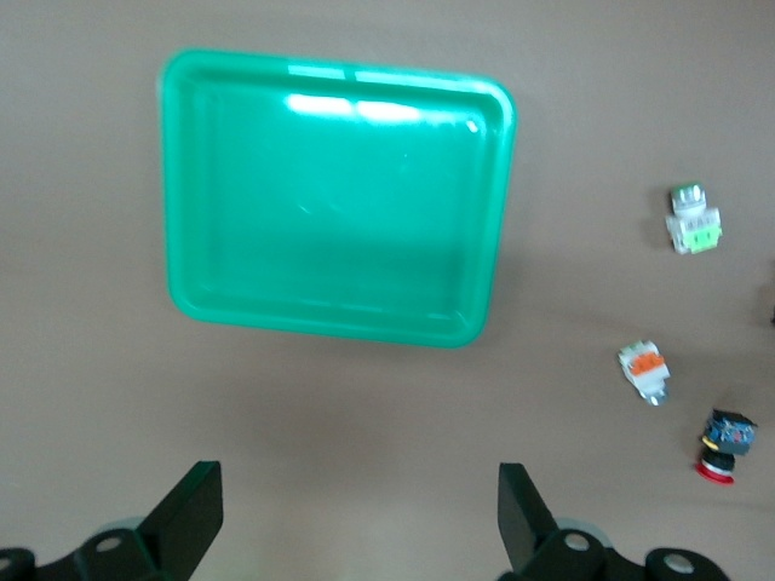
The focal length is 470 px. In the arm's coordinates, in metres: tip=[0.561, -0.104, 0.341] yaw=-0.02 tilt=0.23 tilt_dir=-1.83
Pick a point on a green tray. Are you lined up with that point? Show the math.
Green tray: pixel (340, 73)
Where the gripper would land: (398, 254)
Gap right in the picture ≈ -0.048 m
Gap up in the picture ≈ 0.174 m
Picture right, in the arm's axes = (cos(yaw), sin(yaw)) = (cos(-0.02), sin(-0.02)) = (1.000, -0.020)
Picture up, in the arm's axes = (-sin(yaw), cos(yaw)) = (0.020, 1.000)
Move = gap right · picture right + gap up · picture up = -0.048 · (1.000, -0.020) + 0.174 · (0.020, 1.000) = (-0.045, 0.175) m
New position = tip + move = (0.561, -0.104) + (-0.045, 0.175) = (0.516, 0.071) m
Length of the move = √((-0.045)² + 0.175²) = 0.181 m
Lined up (within 0.02 m)? 0.181 ≥ 0.02, so no
